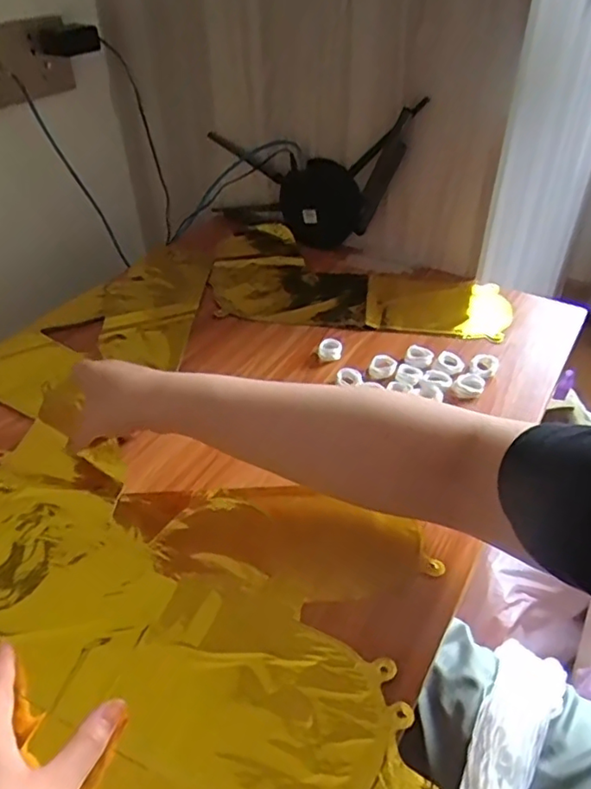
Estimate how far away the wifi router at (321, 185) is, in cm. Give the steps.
Edge pixels: (207, 137), (429, 101)
True size ≈ 30.5 cm
Size in the image = √((429 - 207)² + (137 - 101)²) = 225 px
Focal length ≈ 590 px
Distance from the camera = focal length × true size / size in the image = 590 × 30.5 / 225 = 80.0 cm
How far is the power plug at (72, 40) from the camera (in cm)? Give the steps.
Edge pixels: (35, 44), (100, 36)
True size ≈ 8.8 cm
Size in the image = √((100 - 35)² + (44 - 36)²) = 65 px
Distance from the camera = focal length × true size / size in the image = 590 × 8.8 / 65 = 79.9 cm
